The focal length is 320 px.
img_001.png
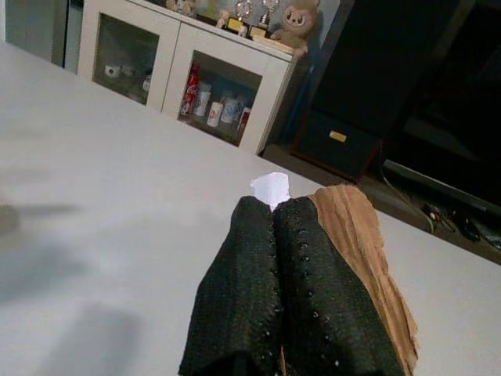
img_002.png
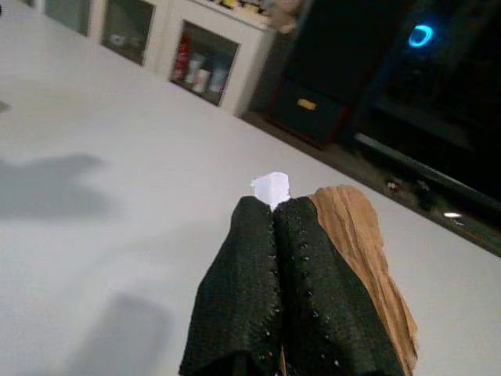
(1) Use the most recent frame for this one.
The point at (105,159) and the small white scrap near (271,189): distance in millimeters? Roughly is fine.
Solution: 302 millimeters
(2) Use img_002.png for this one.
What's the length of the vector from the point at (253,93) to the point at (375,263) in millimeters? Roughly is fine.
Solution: 1067 millimeters
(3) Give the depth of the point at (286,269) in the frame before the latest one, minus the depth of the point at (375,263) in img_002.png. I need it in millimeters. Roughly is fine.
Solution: -52 millimeters
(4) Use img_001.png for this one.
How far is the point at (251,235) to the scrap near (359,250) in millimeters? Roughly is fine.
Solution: 75 millimeters
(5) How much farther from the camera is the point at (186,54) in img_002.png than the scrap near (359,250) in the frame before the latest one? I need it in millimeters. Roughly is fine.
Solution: 1013 millimeters
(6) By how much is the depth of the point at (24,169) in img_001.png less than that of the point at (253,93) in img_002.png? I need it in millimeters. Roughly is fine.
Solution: 786 millimeters
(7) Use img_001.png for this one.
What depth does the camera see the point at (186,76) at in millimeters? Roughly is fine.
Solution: 1001 millimeters
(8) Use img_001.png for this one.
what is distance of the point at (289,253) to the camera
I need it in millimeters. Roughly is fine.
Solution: 69 millimeters
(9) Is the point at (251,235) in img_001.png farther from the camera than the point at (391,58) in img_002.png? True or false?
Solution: False
